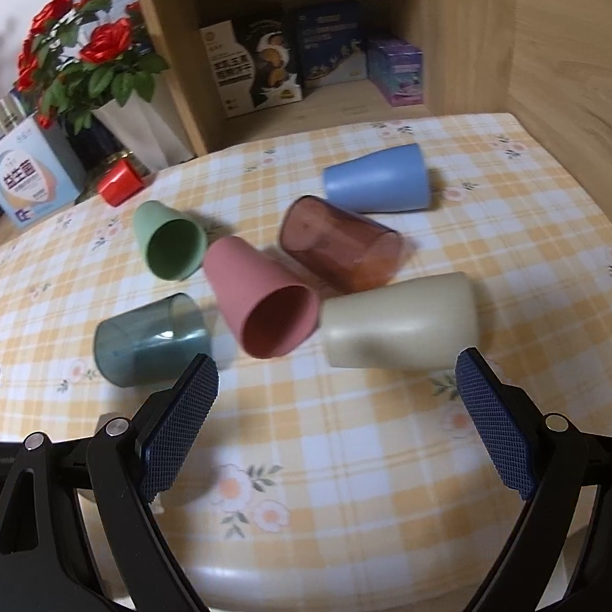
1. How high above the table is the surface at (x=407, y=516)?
~0 in
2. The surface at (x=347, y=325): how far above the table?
~2 in
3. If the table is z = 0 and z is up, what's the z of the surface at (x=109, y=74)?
~8 in
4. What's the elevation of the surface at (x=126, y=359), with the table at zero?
~2 in
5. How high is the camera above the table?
~10 in
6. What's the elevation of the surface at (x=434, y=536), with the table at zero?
~0 in
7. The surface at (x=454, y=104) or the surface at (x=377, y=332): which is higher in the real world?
the surface at (x=377, y=332)
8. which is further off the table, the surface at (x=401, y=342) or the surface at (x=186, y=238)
the surface at (x=401, y=342)
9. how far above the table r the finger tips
~5 in
